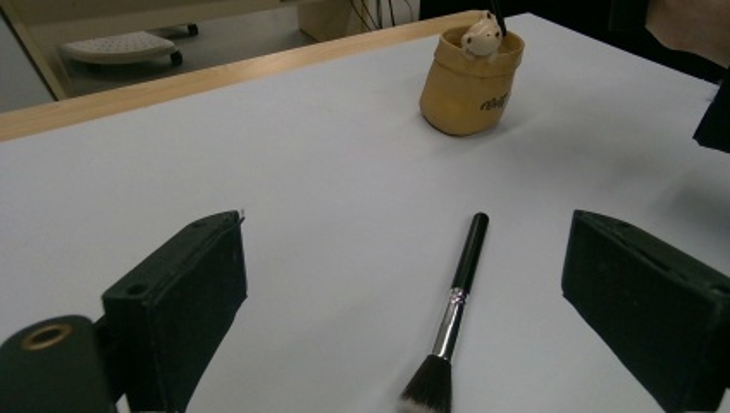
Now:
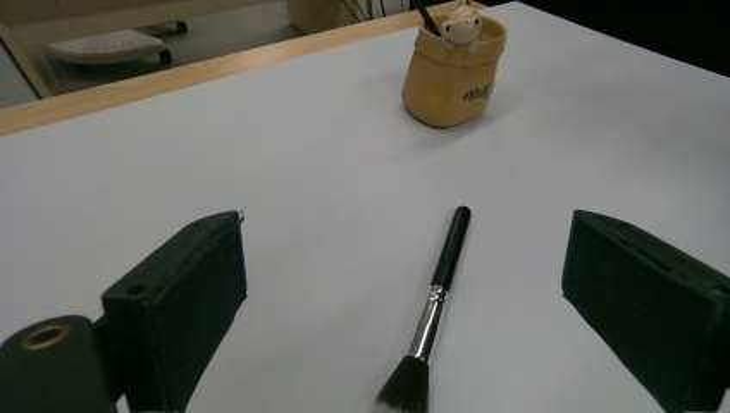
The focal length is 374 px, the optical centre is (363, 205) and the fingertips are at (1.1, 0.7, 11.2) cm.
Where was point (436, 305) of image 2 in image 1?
[457, 307]
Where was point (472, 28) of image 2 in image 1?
[493, 40]
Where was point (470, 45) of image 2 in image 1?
[490, 57]
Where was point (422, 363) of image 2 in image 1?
[445, 363]
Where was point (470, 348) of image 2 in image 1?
[491, 349]
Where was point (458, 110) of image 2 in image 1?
[475, 120]
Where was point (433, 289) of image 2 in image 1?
[453, 292]
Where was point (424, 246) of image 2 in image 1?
[443, 251]
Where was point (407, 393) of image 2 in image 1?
[432, 390]
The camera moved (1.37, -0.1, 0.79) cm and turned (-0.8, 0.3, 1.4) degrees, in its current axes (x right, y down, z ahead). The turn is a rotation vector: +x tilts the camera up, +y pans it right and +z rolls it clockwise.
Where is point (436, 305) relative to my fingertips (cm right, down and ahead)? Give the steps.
In image 1: (457, 307)
Lens distortion: small
With the camera's turn undone = (457, 307) rotated by (0.8, -0.3, -1.4) degrees = (457, 299)
Parallax in x = 457 - 436 = 21 px
Pixels from centre = 457 - 363 = 94 px
Depth = (focal length * move right - pixels from centre * move ahead) / parallax = (374 * 1.37 - 94 * 0.79) / 21 = (512.38 - 74.26) / 21 = 438.12 / 21 = 20.9 cm
Right of the camera = (x - centre x) * depth / focal length = (436 - 363) * 20.9 / 374 = 4.1 cm
Down from the camera = (y - centre y) * depth / focal length = (305 - 205) * 20.9 / 374 = 5.6 cm
Offset = (right, down, depth) - fingertips = (4.1, 5.6, 20.9) - (1.1, 0.7, 11.2) = (3.0, 4.9, 9.7) cm
Is that point where the fingertips would close? no
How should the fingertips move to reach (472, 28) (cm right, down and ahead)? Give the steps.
In image 1: (493, 40)
Lens distortion: small
With the camera's turn undone = (493, 40) rotated by (0.8, -0.3, -1.4) degrees = (487, 31)
Parallax in x = 487 - 472 = 15 px
Pixels from centre = 487 - 363 = 124 px
Depth = (focal length * move right - pixels from centre * move ahead) / parallax = (374 * 1.37 - 124 * 0.79) / 15 = (512.38 - 97.96) / 15 = 414.42 / 15 = 27.6 cm
Right of the camera = (x - centre x) * depth / focal length = (472 - 363) * 27.6 / 374 = 8.0 cm
Down from the camera = (y - centre y) * depth / focal length = (28 - 205) * 27.6 / 374 = -13.1 cm
Offset = (right, down, depth) - fingertips = (8.0, -13.1, 27.6) - (1.1, 0.7, 11.2) = (6.9, -13.8, 16.4) cm
Is that point where the fingertips would close? no
